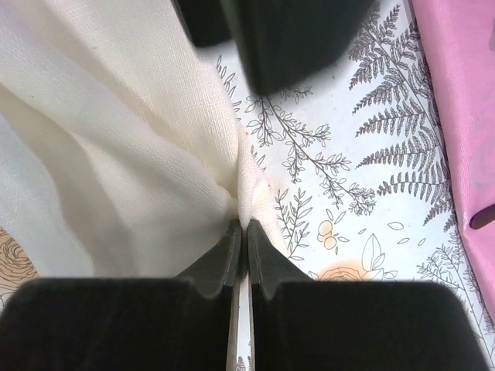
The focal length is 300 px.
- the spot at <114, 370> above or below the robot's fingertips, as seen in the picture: Below.
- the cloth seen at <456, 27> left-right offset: 11 cm to the right.
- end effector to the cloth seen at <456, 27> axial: 8 cm.
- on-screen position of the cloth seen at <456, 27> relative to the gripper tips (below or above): Above.
